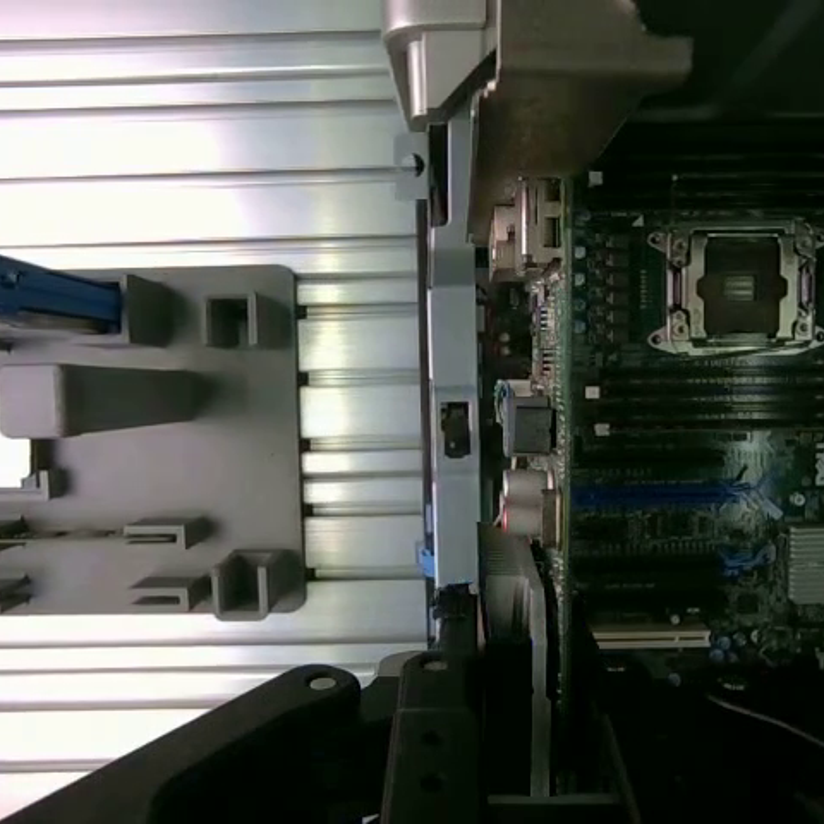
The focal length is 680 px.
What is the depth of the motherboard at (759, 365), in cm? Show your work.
Physical span: about 28.9 cm
Edges: (757, 660), (762, 154)
Span in pixels = sqrt((762 - 757)^2 + (660 - 154)^2) = 506 px
Distance from the camera = focal length * physical span / span in pixels = 680 * 28.9 / 506 = 38.8 cm
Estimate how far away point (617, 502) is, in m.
0.387
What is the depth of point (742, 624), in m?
0.392
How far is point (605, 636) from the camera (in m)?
0.382
